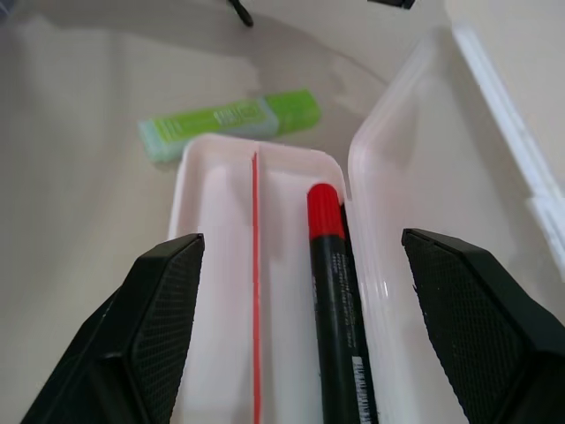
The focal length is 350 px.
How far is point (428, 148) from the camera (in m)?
0.138
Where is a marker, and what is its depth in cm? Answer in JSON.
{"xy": [340, 292], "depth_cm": 15.5}
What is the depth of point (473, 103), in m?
0.116
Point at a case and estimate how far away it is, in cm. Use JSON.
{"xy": [397, 177], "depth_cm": 15.7}
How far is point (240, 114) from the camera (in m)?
0.204
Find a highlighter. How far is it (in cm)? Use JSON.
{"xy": [234, 122], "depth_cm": 20.0}
